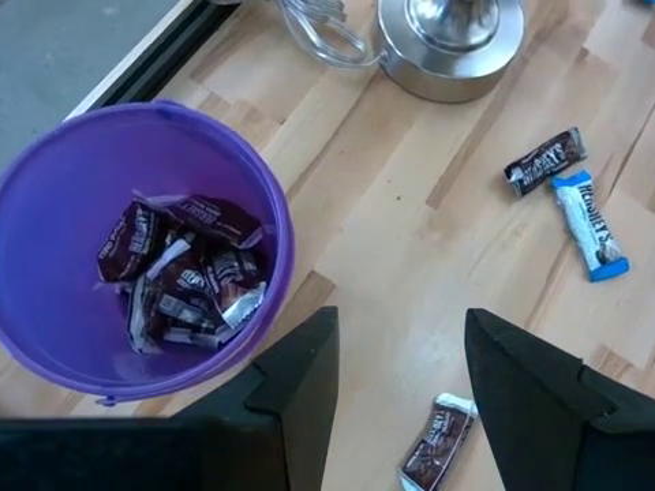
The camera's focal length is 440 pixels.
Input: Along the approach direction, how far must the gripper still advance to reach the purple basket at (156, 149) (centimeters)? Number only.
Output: 16.8
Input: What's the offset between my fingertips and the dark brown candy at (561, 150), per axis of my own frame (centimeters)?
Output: right 15.4, then up 0.8, then forward 27.9
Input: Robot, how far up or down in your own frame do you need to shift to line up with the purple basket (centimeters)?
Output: up 2.2
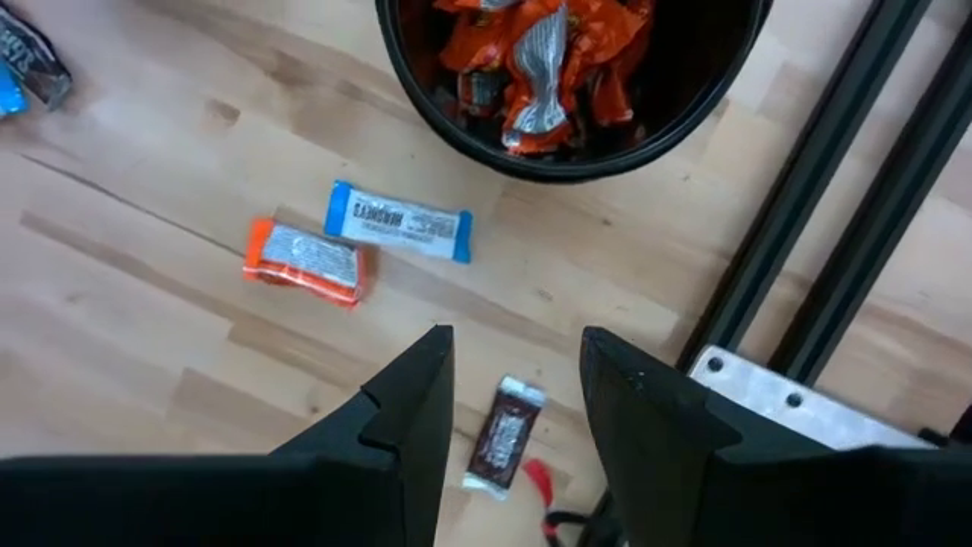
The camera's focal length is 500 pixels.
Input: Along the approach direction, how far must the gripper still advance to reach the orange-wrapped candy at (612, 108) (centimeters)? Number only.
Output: 17.7
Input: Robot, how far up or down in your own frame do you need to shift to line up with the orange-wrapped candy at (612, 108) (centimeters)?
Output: up 4.4
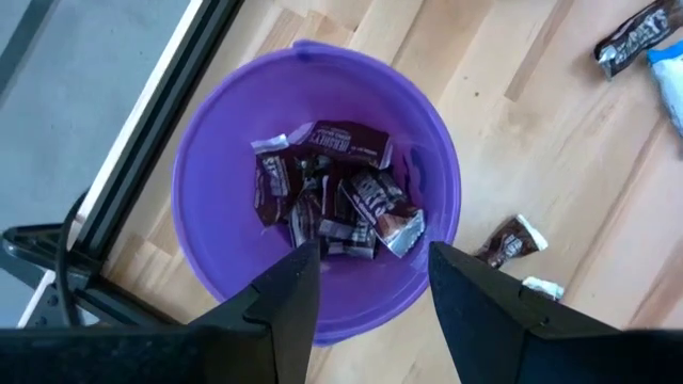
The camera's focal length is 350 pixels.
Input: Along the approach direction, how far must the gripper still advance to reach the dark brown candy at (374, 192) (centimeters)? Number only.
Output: 11.8
